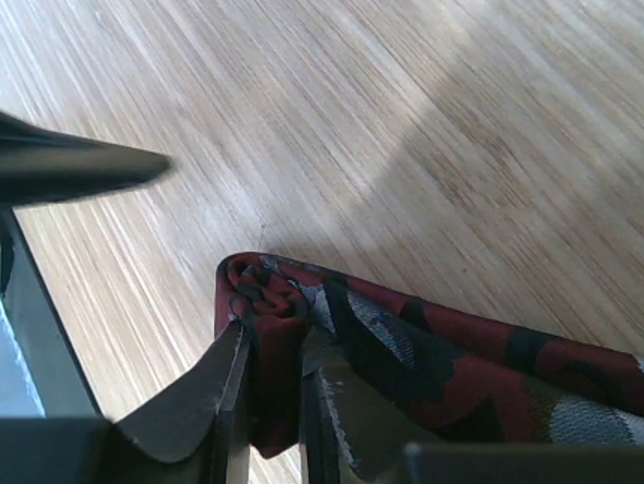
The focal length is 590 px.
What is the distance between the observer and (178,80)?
18.5 centimetres

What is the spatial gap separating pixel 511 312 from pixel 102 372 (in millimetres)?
260

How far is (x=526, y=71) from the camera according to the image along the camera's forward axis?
3.91 inches

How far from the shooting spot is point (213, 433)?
0.08 meters

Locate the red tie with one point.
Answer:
[451, 369]

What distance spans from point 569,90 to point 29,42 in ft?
0.93

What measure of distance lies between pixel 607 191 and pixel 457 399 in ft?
0.15

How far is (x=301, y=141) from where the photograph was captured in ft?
0.48

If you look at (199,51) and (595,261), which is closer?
(595,261)

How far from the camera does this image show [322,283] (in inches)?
5.51

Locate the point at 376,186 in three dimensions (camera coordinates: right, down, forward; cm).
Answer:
(1.2, -1.2, 13.0)

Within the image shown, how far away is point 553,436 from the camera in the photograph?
0.10 meters

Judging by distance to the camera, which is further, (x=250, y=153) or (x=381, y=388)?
(x=250, y=153)

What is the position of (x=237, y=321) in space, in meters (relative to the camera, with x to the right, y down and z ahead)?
(-0.020, 0.019, 0.138)

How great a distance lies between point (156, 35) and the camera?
0.625ft

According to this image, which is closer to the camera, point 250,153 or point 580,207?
point 580,207

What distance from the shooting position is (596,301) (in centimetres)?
9.8

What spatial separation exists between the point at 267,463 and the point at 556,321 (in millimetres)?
120
